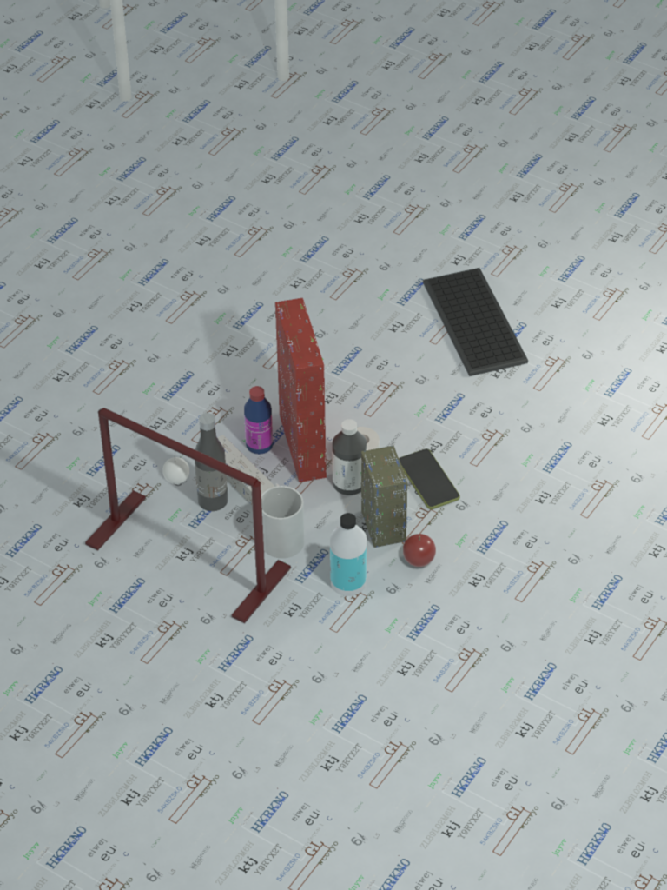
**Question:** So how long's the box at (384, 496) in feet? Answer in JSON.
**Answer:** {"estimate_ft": 0.6}

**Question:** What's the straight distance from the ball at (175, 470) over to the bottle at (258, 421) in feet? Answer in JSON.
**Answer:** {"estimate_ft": 1.2}

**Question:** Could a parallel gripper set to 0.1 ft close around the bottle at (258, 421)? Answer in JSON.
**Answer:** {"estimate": false}

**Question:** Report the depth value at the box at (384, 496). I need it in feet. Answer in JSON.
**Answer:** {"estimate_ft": 13.8}

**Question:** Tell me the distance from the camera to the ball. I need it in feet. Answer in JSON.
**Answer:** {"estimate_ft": 13.4}

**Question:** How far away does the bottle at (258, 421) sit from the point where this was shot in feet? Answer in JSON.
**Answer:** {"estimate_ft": 14.4}

